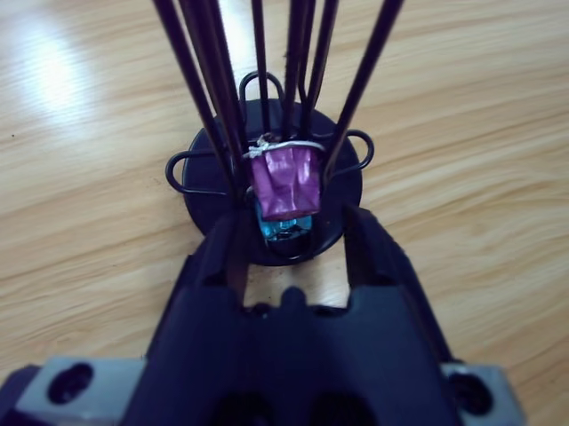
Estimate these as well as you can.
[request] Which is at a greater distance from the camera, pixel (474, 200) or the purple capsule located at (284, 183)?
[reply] Pixel (474, 200).
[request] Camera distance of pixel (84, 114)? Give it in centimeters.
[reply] 17.2 cm.
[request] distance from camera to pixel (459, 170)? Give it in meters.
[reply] 0.183 m.
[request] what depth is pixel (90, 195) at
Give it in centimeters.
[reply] 16.0 cm.
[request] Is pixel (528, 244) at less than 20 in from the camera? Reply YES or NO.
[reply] YES.
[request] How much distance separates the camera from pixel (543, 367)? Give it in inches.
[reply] 6.1 in.
